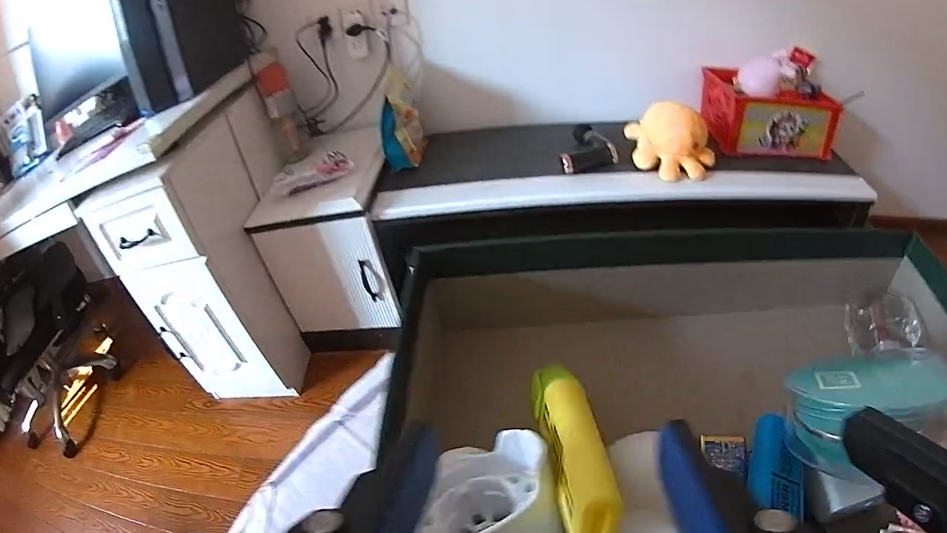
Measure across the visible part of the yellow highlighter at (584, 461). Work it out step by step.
Physical span ≈ 1.8 cm
Endpoints: (553, 470), (607, 455)
Span in the image = √((607 − 553)² + (470 − 455)²) = 56 px
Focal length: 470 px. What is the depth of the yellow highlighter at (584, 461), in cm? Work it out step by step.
Distance from the camera = focal length × physical span ÷ span in the image = 470 × 1.8 ÷ 56 = 15.1 cm
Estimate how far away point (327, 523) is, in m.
0.07
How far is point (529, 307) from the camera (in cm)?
23.2
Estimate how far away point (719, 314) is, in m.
0.24
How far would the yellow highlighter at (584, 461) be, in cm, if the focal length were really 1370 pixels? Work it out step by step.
Distance from the camera = focal length × physical span ÷ span in the image = 1370 × 1.8 ÷ 56 = 44.0 cm
